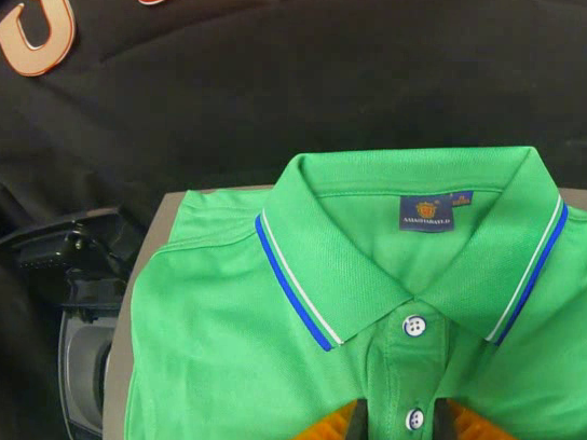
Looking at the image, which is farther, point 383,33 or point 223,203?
point 383,33

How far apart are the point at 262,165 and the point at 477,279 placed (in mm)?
604

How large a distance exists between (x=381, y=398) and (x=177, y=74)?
0.60m

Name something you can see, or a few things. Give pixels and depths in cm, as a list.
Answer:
- green polo shirt (219, 368): 14.7 cm

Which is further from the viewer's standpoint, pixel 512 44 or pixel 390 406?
pixel 512 44

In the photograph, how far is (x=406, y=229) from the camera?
17.1 centimetres

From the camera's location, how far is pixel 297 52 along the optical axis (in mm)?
474

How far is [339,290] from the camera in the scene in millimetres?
150

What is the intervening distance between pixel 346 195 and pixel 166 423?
0.560 ft

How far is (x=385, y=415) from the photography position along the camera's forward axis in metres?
0.11

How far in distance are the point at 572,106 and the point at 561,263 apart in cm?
52.0

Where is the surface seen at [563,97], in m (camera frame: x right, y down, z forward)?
(0.421, -0.264, 0.420)

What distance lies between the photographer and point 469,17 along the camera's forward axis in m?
0.36

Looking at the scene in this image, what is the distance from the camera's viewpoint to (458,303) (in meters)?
0.13

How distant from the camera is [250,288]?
0.562 ft

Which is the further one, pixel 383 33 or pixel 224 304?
pixel 383 33

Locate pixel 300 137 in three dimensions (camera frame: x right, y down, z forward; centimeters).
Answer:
(0.6, -17.2, 62.4)

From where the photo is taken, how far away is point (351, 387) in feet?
0.41
